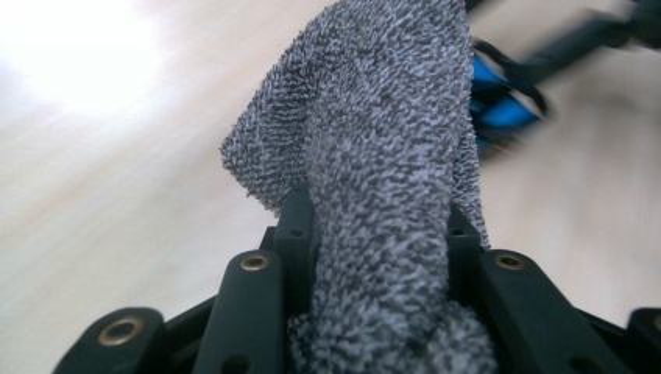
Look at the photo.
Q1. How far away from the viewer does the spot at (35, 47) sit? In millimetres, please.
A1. ~197 mm

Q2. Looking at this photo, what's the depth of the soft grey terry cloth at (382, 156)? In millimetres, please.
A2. ~70 mm

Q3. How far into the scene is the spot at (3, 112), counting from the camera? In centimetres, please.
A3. ~17.3 cm

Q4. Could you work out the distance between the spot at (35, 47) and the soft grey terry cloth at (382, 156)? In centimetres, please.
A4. ~23.6 cm

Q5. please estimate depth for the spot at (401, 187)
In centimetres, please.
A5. ~6.6 cm

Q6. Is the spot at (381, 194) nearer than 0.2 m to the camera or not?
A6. yes

